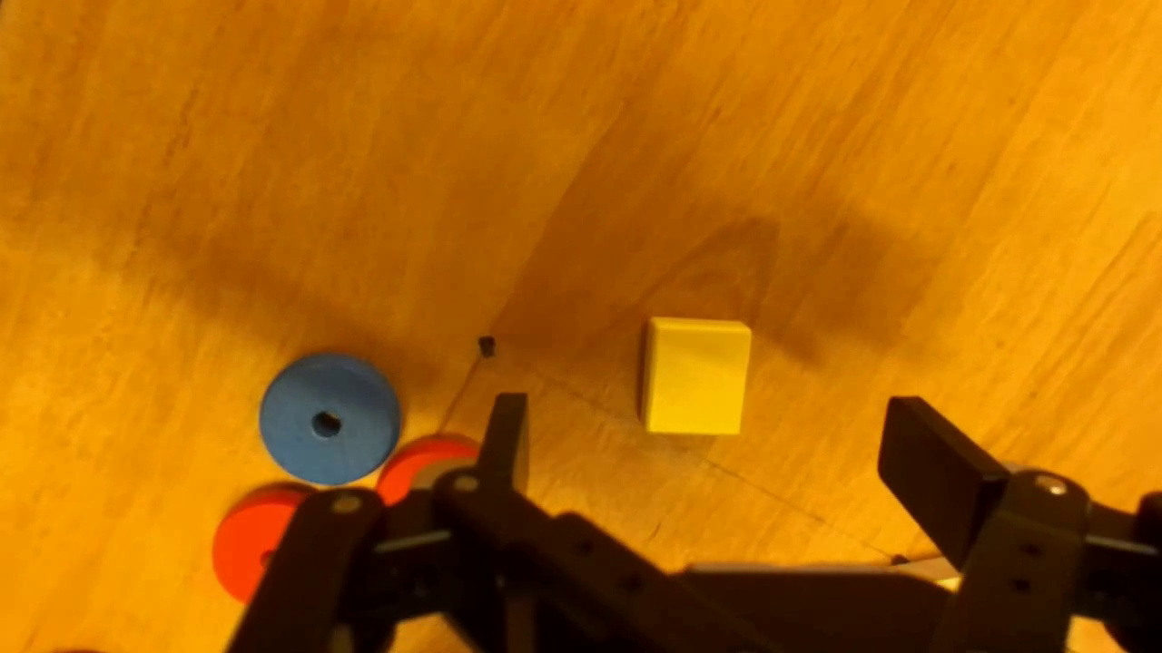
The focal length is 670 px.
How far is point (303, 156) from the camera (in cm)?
17.8
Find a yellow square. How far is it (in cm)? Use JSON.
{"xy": [695, 347], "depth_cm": 19.0}
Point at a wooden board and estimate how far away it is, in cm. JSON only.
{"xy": [377, 180], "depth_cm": 18.1}
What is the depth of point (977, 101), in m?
0.188
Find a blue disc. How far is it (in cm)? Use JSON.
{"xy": [329, 415], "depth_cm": 19.2}
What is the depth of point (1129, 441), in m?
0.218
